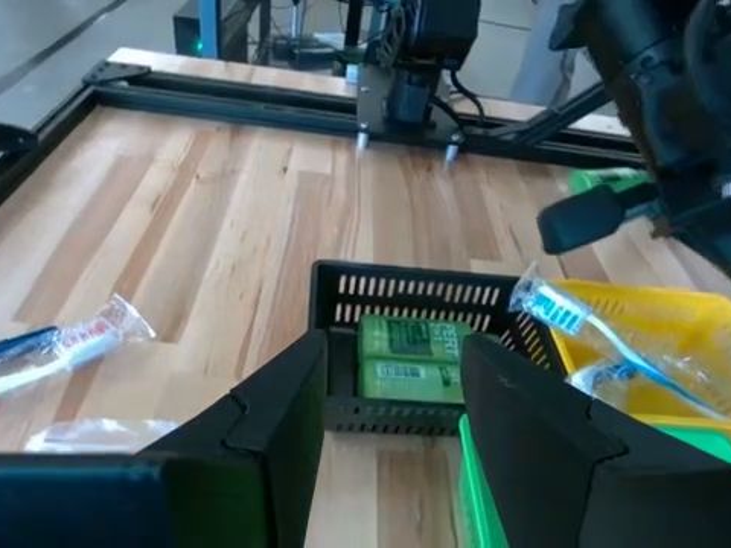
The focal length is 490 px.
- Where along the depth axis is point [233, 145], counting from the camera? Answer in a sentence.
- The camera is 541 mm from point [233, 145].
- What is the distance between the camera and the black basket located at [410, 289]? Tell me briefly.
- Somewhere near 350 mm.
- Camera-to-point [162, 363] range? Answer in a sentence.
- The depth is 319 mm.
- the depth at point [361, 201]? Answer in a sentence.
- That's 496 mm.
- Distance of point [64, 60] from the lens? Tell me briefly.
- 2681 mm, roughly.
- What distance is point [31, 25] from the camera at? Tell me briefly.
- Close to 2962 mm.
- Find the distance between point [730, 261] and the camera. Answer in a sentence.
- It's 258 mm away.
